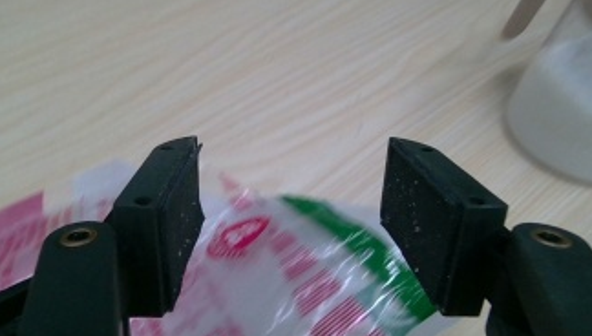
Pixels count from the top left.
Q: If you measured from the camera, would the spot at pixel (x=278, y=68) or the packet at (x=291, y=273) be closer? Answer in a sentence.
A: The spot at pixel (x=278, y=68) and the packet at (x=291, y=273) differ in depth, and the closer of them is the packet at (x=291, y=273).
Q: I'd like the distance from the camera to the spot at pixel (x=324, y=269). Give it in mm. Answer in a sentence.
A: The estimated depth of the spot at pixel (x=324, y=269) from the camera is 139 mm.
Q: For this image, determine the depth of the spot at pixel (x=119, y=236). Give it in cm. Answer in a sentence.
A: Measured from the camera, the spot at pixel (x=119, y=236) is 7.3 cm away.
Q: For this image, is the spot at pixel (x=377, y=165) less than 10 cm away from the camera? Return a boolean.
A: False
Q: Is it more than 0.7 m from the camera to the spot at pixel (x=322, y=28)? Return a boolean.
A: False
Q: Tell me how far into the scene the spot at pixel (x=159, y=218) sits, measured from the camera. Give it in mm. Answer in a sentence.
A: The spot at pixel (x=159, y=218) appears at a camera distance of 73 mm.
